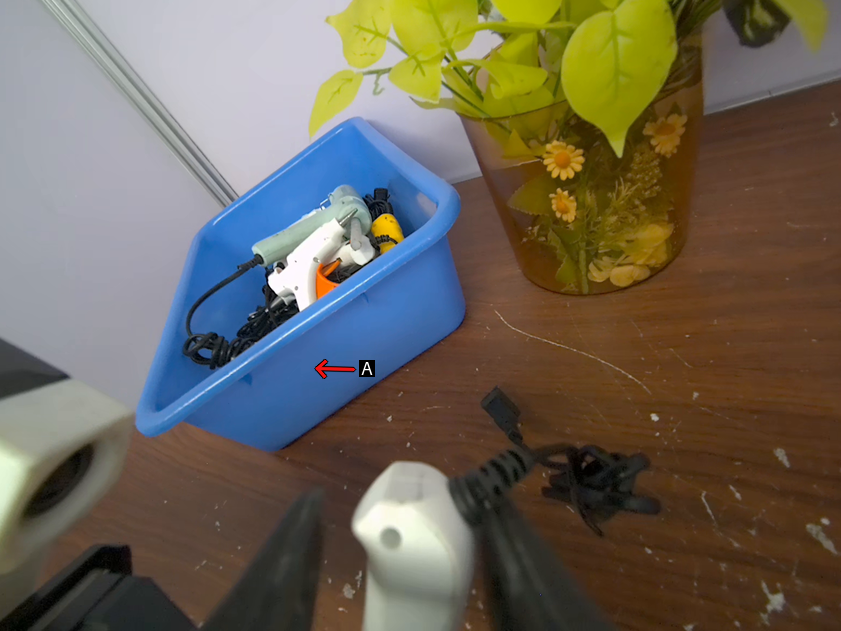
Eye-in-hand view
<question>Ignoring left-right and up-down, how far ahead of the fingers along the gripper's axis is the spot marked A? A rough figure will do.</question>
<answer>20 centimetres</answer>
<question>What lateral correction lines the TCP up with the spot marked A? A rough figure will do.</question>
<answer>left by 7 centimetres</answer>
